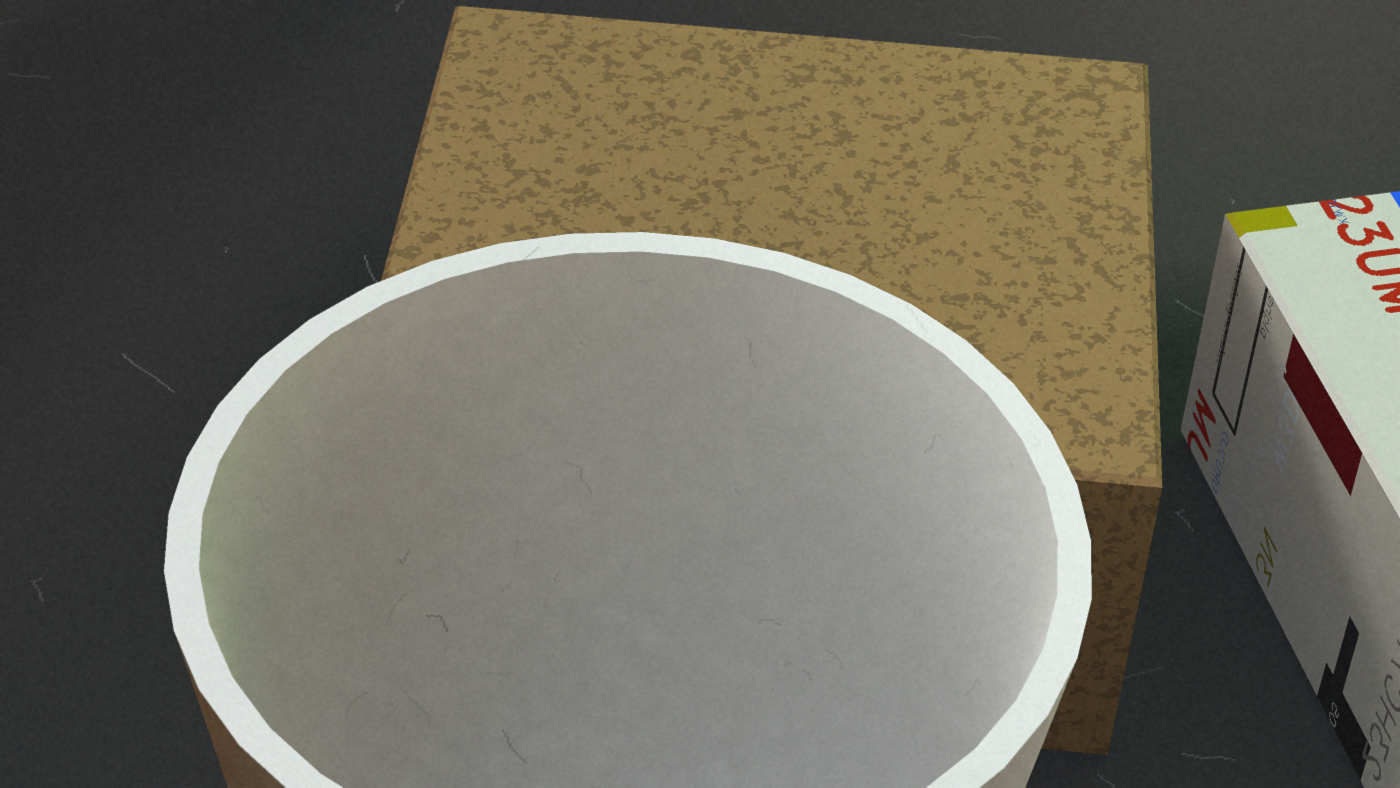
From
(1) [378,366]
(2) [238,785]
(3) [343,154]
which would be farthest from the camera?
(3) [343,154]

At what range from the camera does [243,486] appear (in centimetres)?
26.6

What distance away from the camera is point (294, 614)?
28.1 centimetres

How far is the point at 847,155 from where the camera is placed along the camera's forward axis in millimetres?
369

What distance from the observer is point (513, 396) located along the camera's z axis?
29.2 centimetres

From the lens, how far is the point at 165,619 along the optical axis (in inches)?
14.62

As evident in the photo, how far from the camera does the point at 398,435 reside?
11.28 inches

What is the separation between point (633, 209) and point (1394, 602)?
105mm

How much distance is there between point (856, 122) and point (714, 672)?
3.59 inches

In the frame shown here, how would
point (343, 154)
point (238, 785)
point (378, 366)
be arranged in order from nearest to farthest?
point (238, 785), point (378, 366), point (343, 154)

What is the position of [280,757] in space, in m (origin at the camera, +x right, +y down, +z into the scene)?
(-0.035, 0.030, 0.236)

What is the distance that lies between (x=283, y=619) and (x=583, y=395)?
0.039 m

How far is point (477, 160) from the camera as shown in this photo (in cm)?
36.5

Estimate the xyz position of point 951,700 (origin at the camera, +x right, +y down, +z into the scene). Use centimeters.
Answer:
(2.5, 3.1, 28.6)

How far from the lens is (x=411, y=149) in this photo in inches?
17.52

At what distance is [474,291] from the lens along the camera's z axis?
0.927 ft

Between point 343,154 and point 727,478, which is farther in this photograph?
point 343,154

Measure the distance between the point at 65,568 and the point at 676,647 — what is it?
0.340 ft

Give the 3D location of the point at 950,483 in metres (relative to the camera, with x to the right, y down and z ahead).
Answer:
(0.024, 0.009, 0.280)

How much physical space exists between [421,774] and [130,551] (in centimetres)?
8.5

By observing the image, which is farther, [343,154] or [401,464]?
[343,154]

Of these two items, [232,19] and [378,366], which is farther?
[232,19]

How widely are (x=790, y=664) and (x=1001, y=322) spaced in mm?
60
